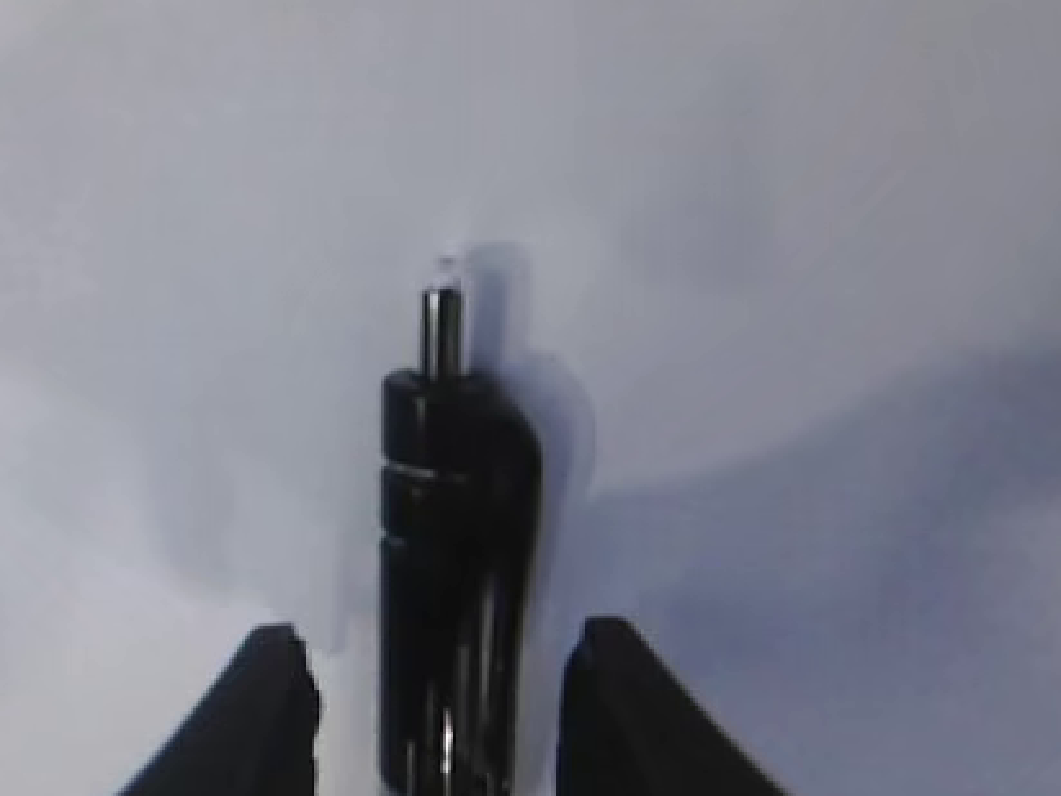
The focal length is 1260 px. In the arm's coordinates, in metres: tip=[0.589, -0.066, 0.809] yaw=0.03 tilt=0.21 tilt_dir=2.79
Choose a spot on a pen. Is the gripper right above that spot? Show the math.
Pen: at (459, 444)
Spot straight below the gripper: (434, 632)
Gap right in the picture ≈ 0.002 m
Gap up in the picture ≈ 0.019 m
Picture right, in the arm's axes = (cos(yaw), sin(yaw)) = (cos(0.03), sin(0.03)) = (1.000, 0.030)
Picture up, in the arm's axes = (-sin(yaw), cos(yaw)) = (-0.030, 1.000)
Move = gap right · picture right + gap up · picture up = 0.002 · (1.000, 0.030) + 0.019 · (-0.030, 1.000) = (0.001, 0.019) m
New position = tip + move = (0.589, -0.066) + (0.001, 0.019) = (0.590, -0.047) m
Distance to move = √(0.001² + 0.019²) = 0.019 m
Lined up (within 0.02 m)? 0.019 < 0.02, so yes
